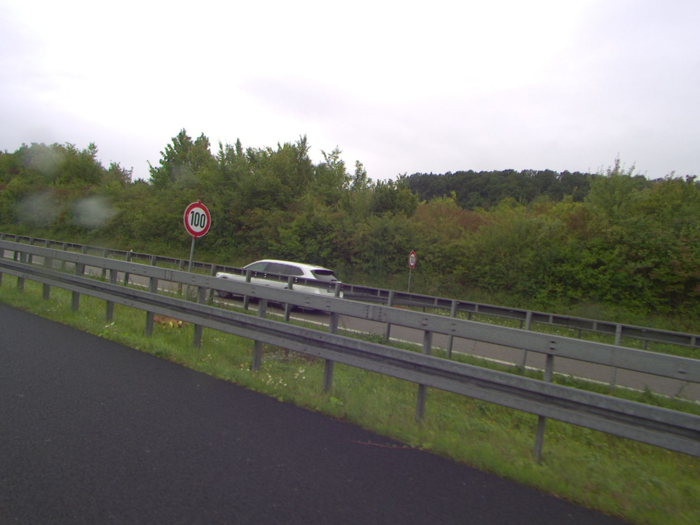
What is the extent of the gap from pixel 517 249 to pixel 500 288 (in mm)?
2025

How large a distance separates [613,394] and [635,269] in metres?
14.1

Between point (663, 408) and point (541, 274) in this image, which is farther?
point (541, 274)

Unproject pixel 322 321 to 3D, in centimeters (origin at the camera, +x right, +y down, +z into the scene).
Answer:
(-74, 154, 1174)

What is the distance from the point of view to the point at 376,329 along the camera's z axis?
8829 mm

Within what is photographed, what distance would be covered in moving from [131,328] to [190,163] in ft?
123

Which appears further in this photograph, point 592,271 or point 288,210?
point 288,210

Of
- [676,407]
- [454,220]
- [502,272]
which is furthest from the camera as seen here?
[454,220]

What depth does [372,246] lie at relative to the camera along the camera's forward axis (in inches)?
968

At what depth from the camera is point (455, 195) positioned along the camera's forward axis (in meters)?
35.8

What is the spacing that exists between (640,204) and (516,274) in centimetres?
679

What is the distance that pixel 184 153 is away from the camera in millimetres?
42531

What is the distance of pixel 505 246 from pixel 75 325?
61.1 feet

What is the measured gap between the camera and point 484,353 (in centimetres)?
765

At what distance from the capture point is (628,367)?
12.4ft

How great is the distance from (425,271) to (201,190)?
62.2 feet

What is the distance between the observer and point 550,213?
2312 cm

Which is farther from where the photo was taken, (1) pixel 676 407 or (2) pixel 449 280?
(2) pixel 449 280

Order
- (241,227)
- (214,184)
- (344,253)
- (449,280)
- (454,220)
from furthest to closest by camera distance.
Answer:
(214,184) > (241,227) > (344,253) > (454,220) > (449,280)

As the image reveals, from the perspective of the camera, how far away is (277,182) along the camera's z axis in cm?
3169

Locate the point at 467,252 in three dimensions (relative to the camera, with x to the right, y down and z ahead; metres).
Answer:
(6.07, -0.49, 22.32)

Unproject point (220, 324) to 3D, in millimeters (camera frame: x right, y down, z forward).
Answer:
(-1864, 868, 6242)

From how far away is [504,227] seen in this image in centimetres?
2123
